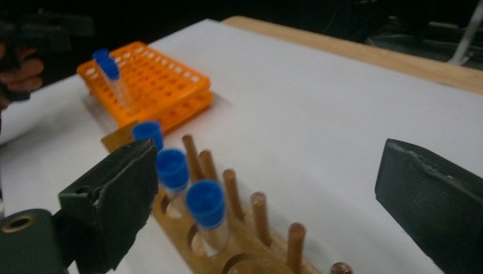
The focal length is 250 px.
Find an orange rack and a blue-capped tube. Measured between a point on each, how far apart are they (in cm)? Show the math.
Orange rack: at (168, 88), depth ≈ 33.1 cm
Blue-capped tube: at (205, 196), depth ≈ 10.5 cm
Offset in the image plane ≈ 12.2 cm
Depth offset = 33.1 − 10.5 = 22.6 cm
Total distance = √(offset in the image plane² + depth offset²) = √(12.2² + 22.6²) = 25.7 cm
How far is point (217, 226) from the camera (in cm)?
11.0
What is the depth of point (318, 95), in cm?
34.9
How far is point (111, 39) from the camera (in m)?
0.960
